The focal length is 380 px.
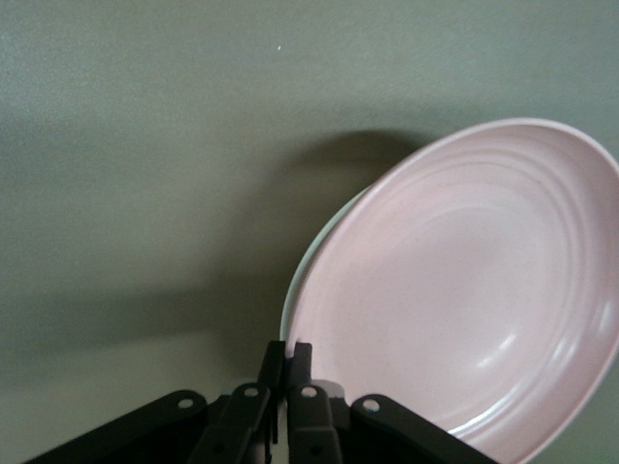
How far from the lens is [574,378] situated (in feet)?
0.703

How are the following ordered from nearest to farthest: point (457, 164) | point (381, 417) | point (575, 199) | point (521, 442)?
point (381, 417)
point (457, 164)
point (575, 199)
point (521, 442)

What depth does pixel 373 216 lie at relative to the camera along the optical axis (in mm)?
162

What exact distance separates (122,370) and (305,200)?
14.3 cm

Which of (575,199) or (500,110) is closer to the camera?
(575,199)

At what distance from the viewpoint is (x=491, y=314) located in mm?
206

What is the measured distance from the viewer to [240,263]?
0.686ft

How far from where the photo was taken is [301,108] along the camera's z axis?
19.0 centimetres

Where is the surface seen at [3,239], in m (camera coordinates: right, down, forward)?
(-0.149, 0.002, 0.179)

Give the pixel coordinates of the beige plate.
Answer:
(302, 272)

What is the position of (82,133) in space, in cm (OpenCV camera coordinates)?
(-10.7, -4.8, 17.3)

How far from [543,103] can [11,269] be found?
30.2cm

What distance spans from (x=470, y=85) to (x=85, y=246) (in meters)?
0.222

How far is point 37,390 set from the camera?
0.206 metres

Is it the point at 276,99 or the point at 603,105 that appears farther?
the point at 603,105

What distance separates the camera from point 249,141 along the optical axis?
0.190 m

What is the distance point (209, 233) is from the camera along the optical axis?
0.657 feet
